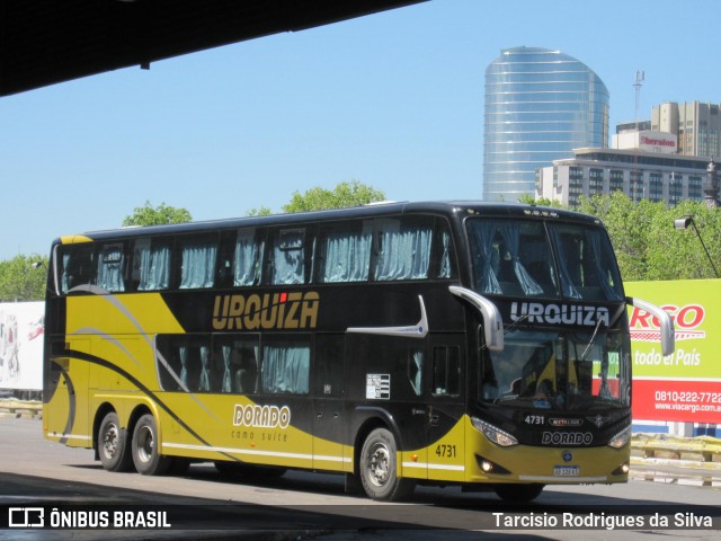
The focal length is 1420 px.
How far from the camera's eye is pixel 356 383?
67.7ft

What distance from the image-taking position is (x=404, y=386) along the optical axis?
64.9ft

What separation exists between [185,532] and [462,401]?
5646mm

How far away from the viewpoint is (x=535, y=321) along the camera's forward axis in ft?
61.8

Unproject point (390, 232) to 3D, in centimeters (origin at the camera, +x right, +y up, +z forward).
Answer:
(43, 54, 2028)

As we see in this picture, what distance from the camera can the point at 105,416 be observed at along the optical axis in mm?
25906

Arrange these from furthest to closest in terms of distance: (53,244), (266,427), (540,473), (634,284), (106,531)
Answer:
(634,284)
(53,244)
(266,427)
(540,473)
(106,531)

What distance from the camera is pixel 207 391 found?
23.5 meters

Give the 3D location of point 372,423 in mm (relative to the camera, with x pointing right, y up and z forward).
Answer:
(171, -2201, 20422)

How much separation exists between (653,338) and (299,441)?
531 inches

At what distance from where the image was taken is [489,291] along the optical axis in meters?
18.8

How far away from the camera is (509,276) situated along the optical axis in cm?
1903

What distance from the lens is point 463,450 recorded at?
61.0 feet

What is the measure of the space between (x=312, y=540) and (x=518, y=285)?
5836 millimetres

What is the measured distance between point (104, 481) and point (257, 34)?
30.1ft

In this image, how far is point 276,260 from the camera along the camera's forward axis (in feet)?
73.3

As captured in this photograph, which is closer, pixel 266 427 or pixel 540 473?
pixel 540 473

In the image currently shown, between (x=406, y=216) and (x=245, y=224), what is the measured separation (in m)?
3.89

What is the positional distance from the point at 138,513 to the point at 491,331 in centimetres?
496

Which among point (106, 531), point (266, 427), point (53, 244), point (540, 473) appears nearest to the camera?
point (106, 531)

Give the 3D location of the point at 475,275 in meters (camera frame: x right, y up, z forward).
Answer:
(1.53, -0.07, 18.77)

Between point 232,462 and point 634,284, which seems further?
point 634,284

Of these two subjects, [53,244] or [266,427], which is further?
[53,244]
